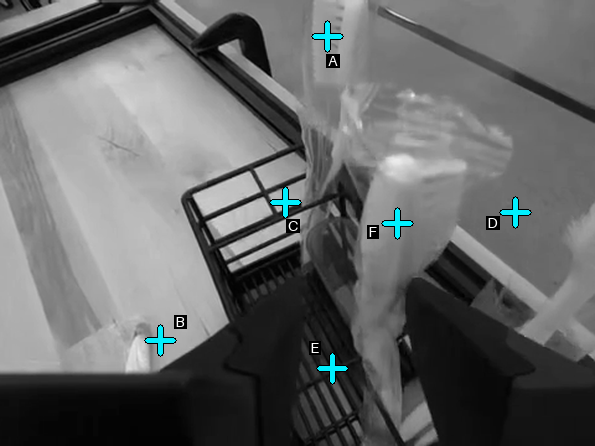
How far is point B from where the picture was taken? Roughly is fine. 27 cm
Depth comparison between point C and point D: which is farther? Point D
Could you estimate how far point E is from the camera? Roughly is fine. 22 cm
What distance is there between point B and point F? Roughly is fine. 22 cm
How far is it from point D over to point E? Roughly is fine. 126 cm
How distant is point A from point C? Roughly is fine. 20 cm
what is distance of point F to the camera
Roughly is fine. 9 cm
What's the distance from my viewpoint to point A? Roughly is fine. 12 cm
